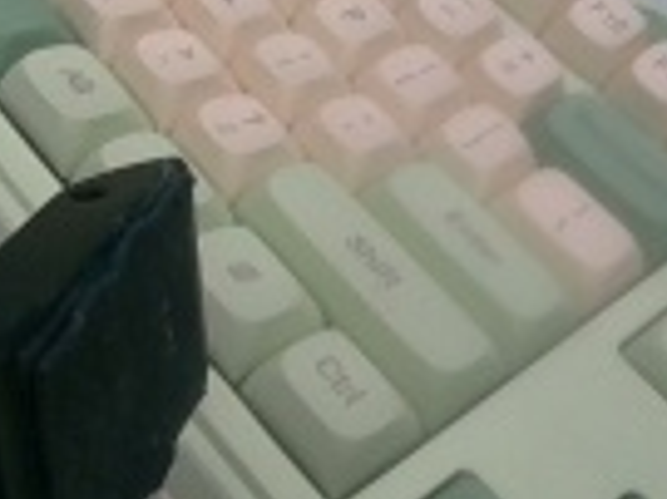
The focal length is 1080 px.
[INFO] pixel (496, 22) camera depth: 21.7 cm.
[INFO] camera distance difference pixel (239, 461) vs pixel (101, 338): 7.7 cm.
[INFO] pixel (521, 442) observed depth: 16.6 cm.
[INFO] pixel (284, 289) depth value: 16.9 cm.
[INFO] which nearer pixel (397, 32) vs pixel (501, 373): Pixel (501, 373).
